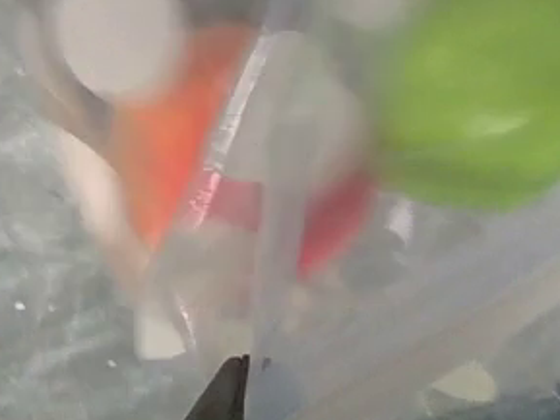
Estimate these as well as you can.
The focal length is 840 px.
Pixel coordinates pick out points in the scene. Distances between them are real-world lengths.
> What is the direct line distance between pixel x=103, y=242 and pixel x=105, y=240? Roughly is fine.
Approx. 1 millimeter.
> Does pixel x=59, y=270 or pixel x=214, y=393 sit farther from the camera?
Pixel x=59, y=270.
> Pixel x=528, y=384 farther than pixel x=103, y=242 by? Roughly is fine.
Approx. 95 millimeters.
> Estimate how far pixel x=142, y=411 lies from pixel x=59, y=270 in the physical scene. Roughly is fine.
Approx. 78 millimeters.
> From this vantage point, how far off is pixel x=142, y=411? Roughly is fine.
Approx. 344 millimeters.
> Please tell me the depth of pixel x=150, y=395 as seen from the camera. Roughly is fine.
Approx. 340 millimeters.
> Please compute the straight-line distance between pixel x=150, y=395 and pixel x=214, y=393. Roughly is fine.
Approx. 228 millimeters.
